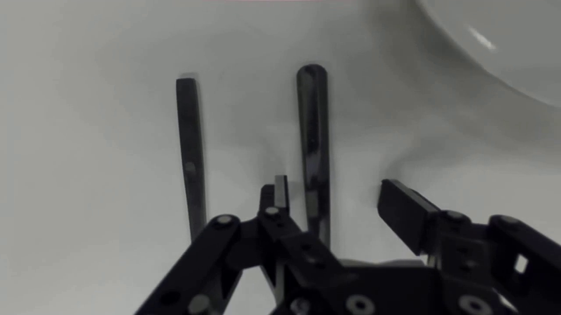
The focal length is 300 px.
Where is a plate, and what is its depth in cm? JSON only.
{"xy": [505, 31], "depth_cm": 13.4}
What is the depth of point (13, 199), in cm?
18.4
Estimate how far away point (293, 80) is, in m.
0.158
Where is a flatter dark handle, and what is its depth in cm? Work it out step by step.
Pixel: (312, 73)
Edge pixels: (302, 156), (329, 155)
Size in pixels = √((329 − 302)² + (156 − 155)²) = 27 px
Physical size ≈ 1.4 cm
Distance = focal length × physical size ÷ size in pixels = 300 × 1.4 ÷ 27 = 15.6 cm
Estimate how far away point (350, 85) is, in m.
0.155
